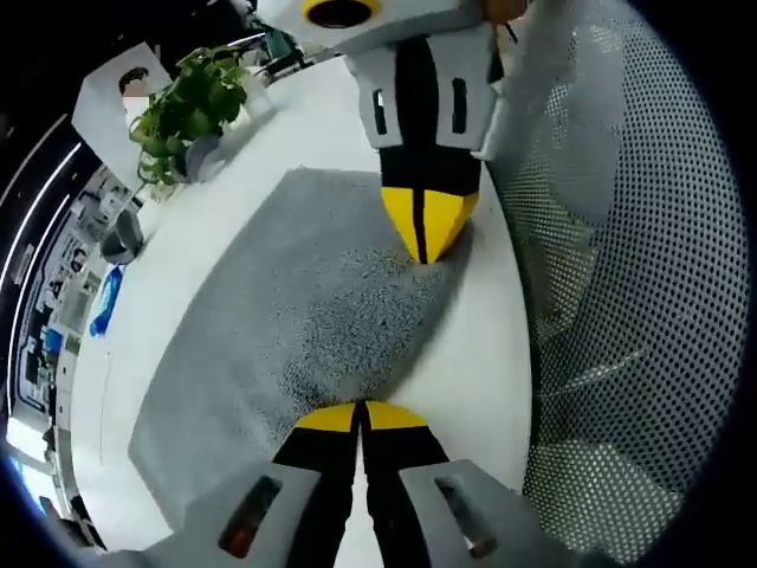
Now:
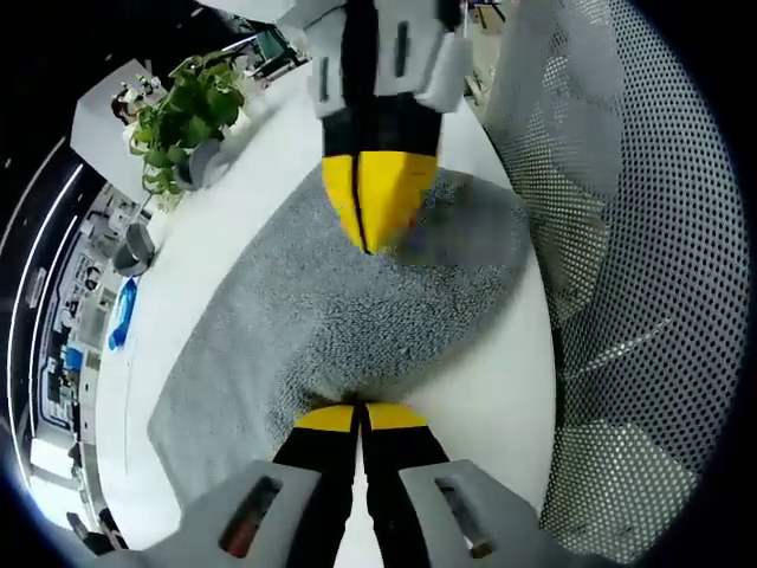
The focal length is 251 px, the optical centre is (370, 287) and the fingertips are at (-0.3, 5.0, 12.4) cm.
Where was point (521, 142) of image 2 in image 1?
[515, 165]
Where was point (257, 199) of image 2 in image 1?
[250, 200]
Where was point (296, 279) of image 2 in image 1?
[284, 278]
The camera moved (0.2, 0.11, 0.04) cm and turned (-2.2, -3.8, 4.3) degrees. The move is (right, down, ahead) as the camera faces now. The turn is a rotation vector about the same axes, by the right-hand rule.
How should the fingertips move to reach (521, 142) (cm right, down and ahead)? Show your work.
Match in image 1: (515, 165)
Lens distortion: too large to triangulate
Estimated depth ≈ 14.1 cm
Right of the camera ≈ 11.4 cm
Down from the camera ≈ -11.0 cm
Offset = (right, down, depth) - fingertips = (11.4, -11.0, 14.1) - (-0.3, 5.0, 12.4) = (11.7, -16.0, 1.7) cm
Is that point where the fingertips would close? no
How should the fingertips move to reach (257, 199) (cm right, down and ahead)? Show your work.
Match in image 1: (250, 200)
Lens distortion: too large to triangulate
Estimated depth ≈ 27.7 cm
Right of the camera ≈ -14.2 cm
Down from the camera ≈ -11.1 cm
Offset = (right, down, depth) - fingertips = (-14.2, -11.1, 27.7) - (-0.3, 5.0, 12.4) = (-13.9, -16.1, 15.3) cm
Is that point where the fingertips would close? no
